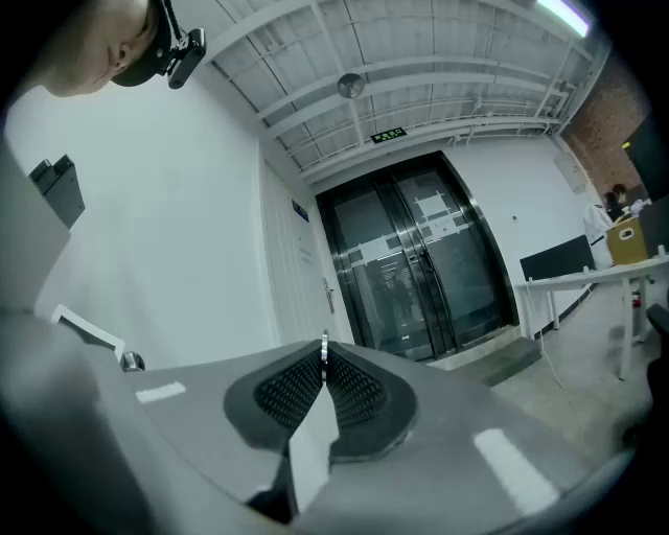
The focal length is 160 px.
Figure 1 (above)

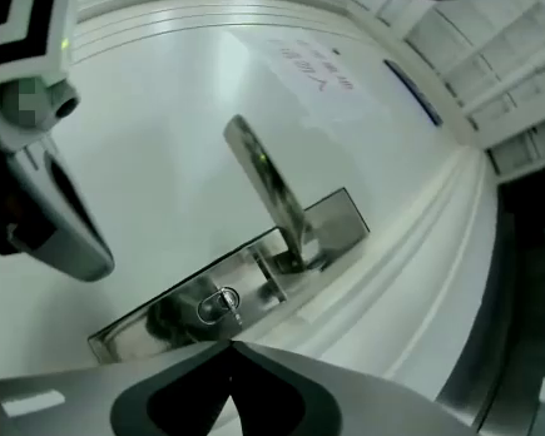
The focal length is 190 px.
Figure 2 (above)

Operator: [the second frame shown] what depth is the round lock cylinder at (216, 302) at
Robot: 5.8 inches
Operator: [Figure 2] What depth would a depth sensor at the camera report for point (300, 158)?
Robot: 9.6 inches
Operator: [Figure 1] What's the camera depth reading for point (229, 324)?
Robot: 16.4 inches
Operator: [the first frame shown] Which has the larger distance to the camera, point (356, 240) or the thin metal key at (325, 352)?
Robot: point (356, 240)
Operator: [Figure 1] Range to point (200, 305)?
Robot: 13.6 inches
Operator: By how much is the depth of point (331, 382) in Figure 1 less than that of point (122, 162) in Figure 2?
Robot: 3.0 inches
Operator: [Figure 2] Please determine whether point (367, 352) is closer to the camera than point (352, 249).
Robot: yes
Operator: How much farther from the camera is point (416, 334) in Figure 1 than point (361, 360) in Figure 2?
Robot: 54.8 inches
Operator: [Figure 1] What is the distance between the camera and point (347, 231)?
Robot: 77.8 inches
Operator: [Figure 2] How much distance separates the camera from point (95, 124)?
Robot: 6.6 inches
